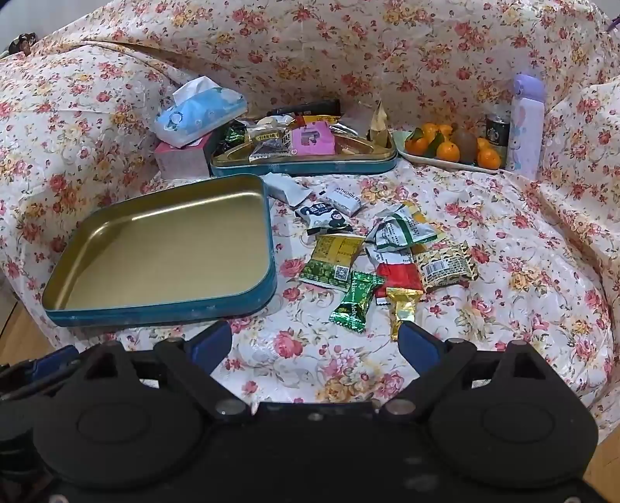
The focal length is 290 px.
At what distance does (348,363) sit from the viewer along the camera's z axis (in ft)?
0.743

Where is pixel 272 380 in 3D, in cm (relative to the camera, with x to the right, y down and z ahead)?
(-4.0, 11.0, 23.4)

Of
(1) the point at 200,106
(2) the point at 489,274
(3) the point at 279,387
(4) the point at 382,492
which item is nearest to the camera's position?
(4) the point at 382,492

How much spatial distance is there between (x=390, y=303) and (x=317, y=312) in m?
0.068

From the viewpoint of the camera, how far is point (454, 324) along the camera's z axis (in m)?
0.236

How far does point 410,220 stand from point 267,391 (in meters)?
0.215

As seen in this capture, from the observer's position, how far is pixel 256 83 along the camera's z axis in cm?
49.8

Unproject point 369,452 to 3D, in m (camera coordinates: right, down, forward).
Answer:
(0.009, 0.036, 0.044)

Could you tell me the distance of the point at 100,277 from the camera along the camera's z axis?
0.989 ft

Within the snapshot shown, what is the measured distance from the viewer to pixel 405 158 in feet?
1.430

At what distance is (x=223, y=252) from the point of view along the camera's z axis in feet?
1.058

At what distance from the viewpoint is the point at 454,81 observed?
407 mm

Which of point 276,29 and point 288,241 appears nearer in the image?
point 288,241

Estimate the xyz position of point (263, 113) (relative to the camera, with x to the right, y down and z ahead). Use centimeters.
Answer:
(-11.3, -29.6, 54.8)

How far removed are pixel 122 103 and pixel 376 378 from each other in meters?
0.536

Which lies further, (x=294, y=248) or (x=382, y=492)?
(x=294, y=248)

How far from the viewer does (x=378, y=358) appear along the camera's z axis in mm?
227

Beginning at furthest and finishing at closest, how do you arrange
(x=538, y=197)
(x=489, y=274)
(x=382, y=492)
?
1. (x=538, y=197)
2. (x=489, y=274)
3. (x=382, y=492)

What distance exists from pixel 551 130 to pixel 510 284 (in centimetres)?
34.1

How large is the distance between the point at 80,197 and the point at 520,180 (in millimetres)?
694

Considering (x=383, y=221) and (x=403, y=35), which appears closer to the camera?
(x=383, y=221)

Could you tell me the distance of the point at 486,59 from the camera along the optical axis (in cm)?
34.8

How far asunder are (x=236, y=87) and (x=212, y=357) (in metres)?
0.574
